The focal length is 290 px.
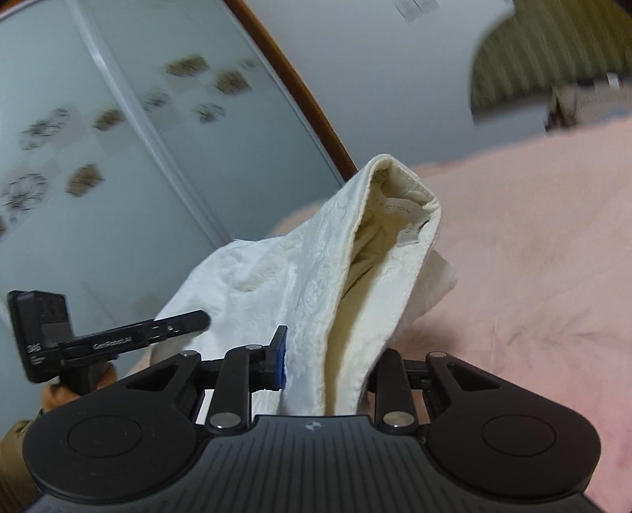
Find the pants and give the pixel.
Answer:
(316, 276)

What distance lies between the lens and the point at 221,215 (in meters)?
1.079

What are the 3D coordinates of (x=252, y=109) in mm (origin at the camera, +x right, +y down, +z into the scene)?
(-329, -757, 1250)

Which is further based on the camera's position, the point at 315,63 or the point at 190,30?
the point at 315,63

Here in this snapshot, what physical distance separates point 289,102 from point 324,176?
46.3cm

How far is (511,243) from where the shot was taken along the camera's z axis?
0.280 m

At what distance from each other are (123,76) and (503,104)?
1.583 meters

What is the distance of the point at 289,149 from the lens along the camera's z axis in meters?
1.398

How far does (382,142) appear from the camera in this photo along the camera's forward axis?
1.538 metres

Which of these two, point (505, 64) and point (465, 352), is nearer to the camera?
point (465, 352)

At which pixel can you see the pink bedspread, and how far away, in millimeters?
(533, 257), 239 millimeters

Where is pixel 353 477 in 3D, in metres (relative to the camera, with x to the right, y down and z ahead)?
(0.005, 0.036, 0.042)

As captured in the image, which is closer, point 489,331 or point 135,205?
point 489,331

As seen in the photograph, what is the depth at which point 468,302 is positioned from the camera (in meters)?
0.248

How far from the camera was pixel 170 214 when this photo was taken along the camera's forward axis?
0.923 metres

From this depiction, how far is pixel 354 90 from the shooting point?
1.419 m

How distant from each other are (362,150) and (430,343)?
159.9 cm

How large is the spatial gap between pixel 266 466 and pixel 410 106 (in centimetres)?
160.4

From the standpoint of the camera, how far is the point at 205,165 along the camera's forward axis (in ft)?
3.425
